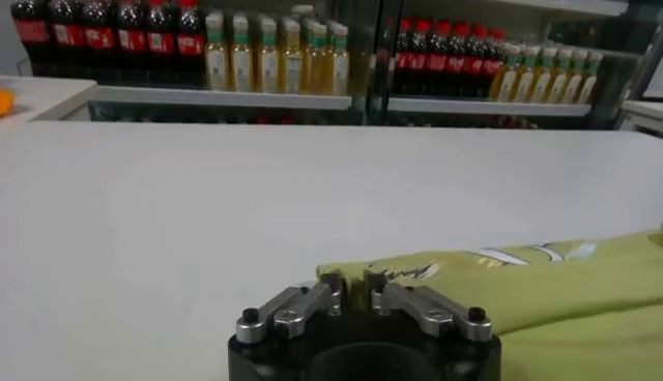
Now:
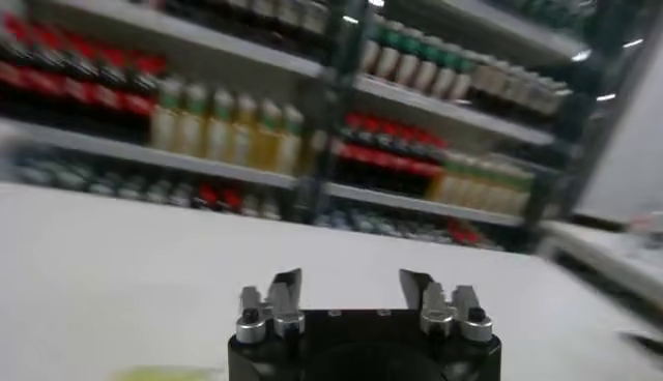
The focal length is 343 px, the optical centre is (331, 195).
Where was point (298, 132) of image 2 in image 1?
[345, 46]
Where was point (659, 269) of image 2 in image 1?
out of view
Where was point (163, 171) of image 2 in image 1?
[220, 111]
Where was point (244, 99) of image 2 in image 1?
[287, 20]
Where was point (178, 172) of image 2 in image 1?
[235, 110]
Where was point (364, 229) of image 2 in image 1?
hidden
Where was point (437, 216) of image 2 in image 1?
[499, 117]
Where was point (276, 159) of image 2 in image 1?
[328, 82]
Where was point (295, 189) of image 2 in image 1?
[350, 110]
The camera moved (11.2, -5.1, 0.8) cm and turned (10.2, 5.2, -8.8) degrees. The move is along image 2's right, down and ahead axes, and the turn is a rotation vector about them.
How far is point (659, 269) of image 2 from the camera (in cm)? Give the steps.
Same point in image 1: out of view, so can't triangulate
Depth ~ 103.6 cm
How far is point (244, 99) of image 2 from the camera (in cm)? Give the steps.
Same point in image 1: (287, 20)
Lens distortion: small
With the camera's turn undone = (287, 20) rotated by (-10.2, -5.2, 8.8) degrees = (281, 83)
Disparity in x = 281 - 244 = 37 px
Pixels from centre = 281 - 331 = -50 px
Depth = (focal length * move right - pixels from centre * move ahead) / disparity = (343 * 11.2 - (-50) * 0.8) / 37 = (3841.6 - (-40)) / 37 = 3881.6 / 37 = 104.9 cm
